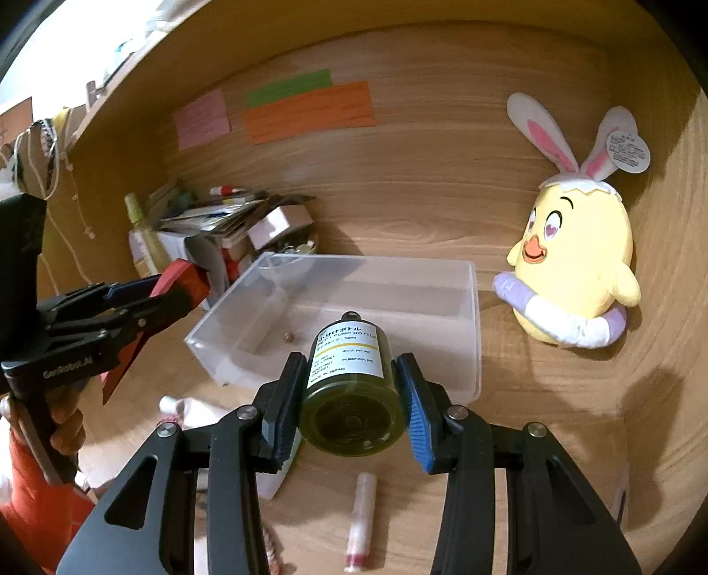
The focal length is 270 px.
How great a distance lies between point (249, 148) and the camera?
37.6 centimetres

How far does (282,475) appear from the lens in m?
0.183

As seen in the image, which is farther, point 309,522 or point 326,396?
point 309,522

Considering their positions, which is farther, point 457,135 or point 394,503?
point 457,135

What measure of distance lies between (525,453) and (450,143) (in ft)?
1.081

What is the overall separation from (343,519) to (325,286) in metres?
0.263

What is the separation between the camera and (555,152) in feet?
0.666

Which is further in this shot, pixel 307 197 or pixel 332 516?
pixel 307 197

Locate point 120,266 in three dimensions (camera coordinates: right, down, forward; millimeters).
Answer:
(-454, -54, 398)

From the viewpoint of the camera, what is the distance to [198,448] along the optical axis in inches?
2.44

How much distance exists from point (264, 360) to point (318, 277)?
12.2 centimetres

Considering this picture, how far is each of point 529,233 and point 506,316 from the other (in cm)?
10.8

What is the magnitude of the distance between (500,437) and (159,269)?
464 mm

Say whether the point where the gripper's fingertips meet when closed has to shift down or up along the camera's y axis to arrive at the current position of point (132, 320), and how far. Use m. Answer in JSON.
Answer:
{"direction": "up", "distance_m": 0.021}

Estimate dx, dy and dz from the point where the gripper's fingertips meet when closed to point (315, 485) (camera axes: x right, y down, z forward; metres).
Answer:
(-0.028, 0.119, 0.052)

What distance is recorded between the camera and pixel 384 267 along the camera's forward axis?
0.984 feet

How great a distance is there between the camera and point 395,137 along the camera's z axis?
0.302 meters

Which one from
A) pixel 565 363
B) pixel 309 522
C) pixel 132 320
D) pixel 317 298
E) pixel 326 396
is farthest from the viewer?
pixel 317 298

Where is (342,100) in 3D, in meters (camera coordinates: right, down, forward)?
(-0.008, -0.250, 0.290)

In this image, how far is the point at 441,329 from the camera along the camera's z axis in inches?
11.73

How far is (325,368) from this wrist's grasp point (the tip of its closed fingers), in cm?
3.4

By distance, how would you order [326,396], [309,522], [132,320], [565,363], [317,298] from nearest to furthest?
1. [326,396]
2. [132,320]
3. [309,522]
4. [565,363]
5. [317,298]

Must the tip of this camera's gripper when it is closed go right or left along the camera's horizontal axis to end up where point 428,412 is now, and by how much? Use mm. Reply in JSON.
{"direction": "right", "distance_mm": 24}

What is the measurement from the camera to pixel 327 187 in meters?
0.379

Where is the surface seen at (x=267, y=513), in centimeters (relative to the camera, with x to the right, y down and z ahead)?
(-6.6, 17.8, 16.0)

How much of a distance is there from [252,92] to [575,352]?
0.556 meters

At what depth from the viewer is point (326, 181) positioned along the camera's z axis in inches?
14.71
